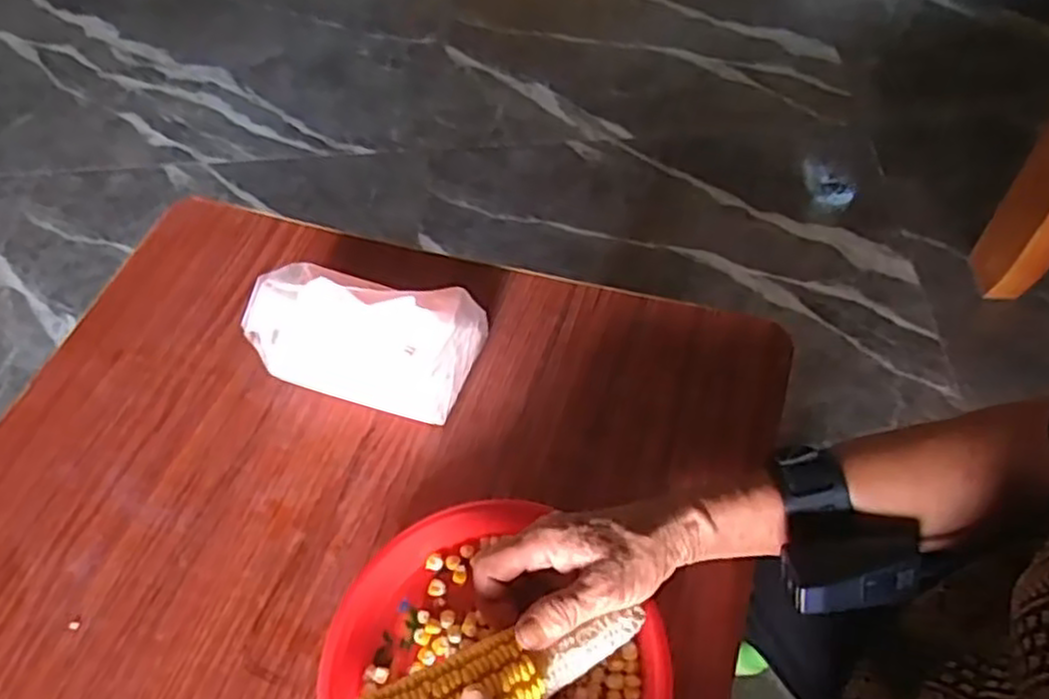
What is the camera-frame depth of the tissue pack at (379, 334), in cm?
56.9
